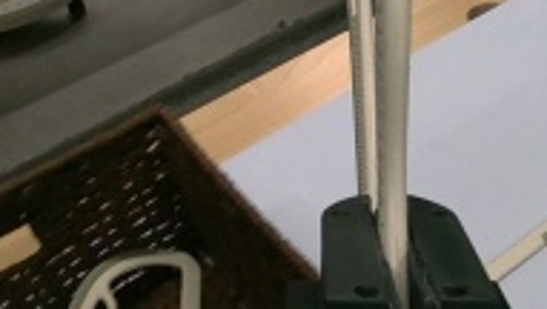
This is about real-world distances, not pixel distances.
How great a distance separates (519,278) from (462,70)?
21.9 centimetres

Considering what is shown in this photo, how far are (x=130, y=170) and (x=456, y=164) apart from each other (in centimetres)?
23.6

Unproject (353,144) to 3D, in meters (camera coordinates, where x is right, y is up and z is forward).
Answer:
(0.063, 0.007, 0.486)

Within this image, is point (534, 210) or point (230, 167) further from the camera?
point (230, 167)

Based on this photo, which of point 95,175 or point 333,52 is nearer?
point 95,175

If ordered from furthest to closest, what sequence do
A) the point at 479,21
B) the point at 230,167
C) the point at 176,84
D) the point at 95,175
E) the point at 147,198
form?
the point at 176,84, the point at 479,21, the point at 230,167, the point at 147,198, the point at 95,175

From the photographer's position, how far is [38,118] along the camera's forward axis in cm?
158.5

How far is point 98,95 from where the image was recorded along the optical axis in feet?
5.321

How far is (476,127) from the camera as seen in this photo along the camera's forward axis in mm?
480

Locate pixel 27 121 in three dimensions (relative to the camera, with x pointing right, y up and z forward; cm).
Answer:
(-60.1, 7.7, 158.4)

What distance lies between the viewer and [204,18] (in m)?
1.816

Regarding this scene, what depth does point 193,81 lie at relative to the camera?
1606 millimetres

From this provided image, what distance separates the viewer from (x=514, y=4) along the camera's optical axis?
0.596 m

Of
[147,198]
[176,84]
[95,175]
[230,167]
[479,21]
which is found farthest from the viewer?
[176,84]

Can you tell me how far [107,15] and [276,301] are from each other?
173.1 centimetres

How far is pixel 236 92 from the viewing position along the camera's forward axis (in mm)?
588

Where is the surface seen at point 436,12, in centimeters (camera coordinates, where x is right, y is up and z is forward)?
(16.6, 14.2, 63.2)

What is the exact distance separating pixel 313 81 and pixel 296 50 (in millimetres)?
1078

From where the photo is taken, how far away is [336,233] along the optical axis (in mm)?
95

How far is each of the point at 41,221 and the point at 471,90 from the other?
347 mm

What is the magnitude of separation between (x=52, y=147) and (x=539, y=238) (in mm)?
1303

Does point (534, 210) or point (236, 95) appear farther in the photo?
point (236, 95)

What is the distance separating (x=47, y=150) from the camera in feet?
4.904
